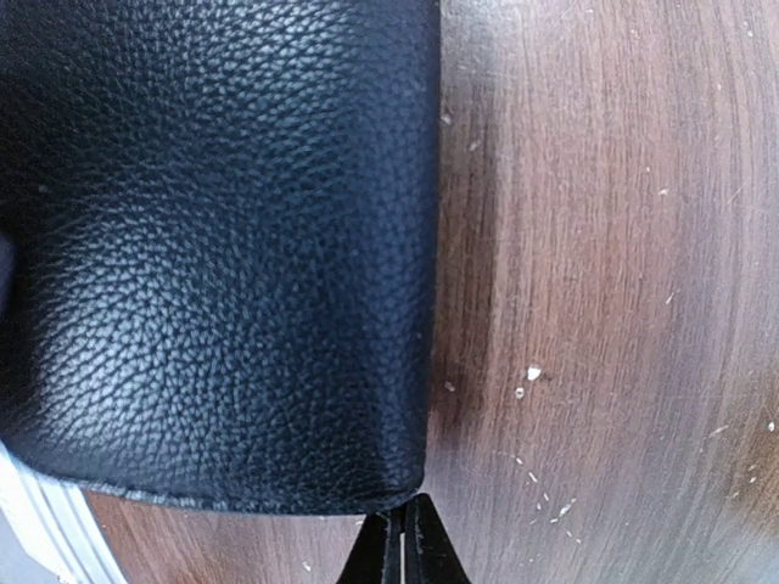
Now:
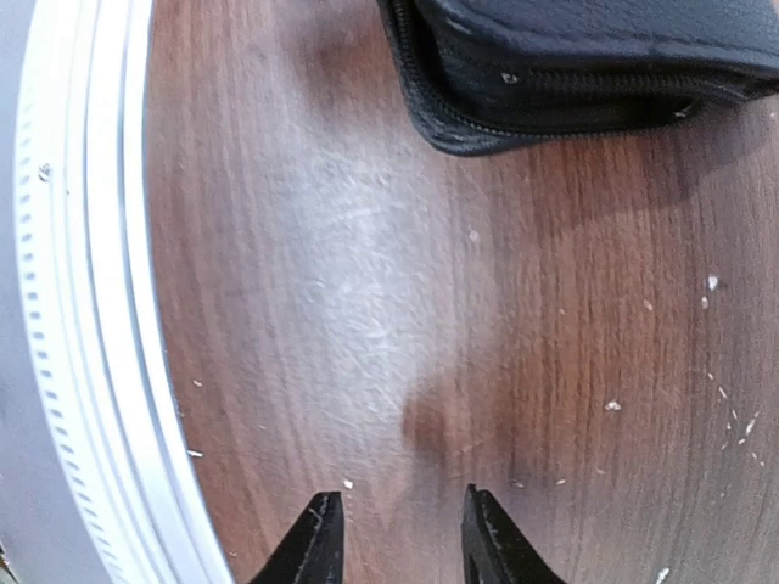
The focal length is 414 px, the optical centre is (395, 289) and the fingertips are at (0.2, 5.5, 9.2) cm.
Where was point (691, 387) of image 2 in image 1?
[495, 468]
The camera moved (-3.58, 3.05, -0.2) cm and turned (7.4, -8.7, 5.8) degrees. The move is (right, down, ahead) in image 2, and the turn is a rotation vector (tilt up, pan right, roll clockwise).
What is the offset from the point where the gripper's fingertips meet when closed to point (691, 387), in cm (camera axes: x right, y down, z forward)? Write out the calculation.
Same point in image 1: (495, 468)
Lens distortion: large, but it mostly cancels out here
Corrected for the turn = (495, 468) rotated by (-7.4, 8.7, -5.8) degrees = (598, 532)
Parallax in y = 532 - 387 = 145 px
Pixels from centre = 532 - 289 = 243 px
Depth = (focal length · move down - pixels from centre · move ahead) / parallax = (414 · 3.05 - 243 · (-0.2)) / 145 = (1262.7 - (-48.6)) / 145 = 1311.3 / 145 = 9.0 cm
Right of the camera ≈ 8.1 cm
Down from the camera ≈ 2.7 cm
From the fingertips = (right, down, depth) - fingertips = (8.1, 2.7, 9.0) - (0.2, 5.5, 9.2) = (7.9, -2.8, -0.2) cm
Is that point where the fingertips would close? no
